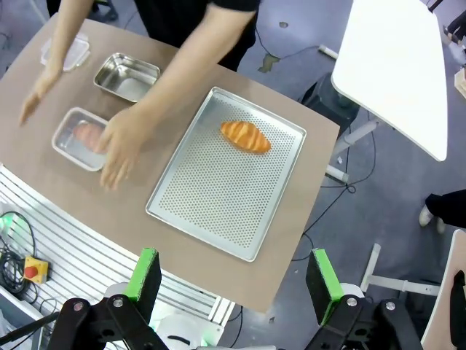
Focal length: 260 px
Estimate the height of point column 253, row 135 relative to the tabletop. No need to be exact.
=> 5 centimeters
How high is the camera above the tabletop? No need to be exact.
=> 68 centimeters
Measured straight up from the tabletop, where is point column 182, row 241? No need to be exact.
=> 0 centimeters
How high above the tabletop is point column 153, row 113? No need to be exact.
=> 17 centimeters
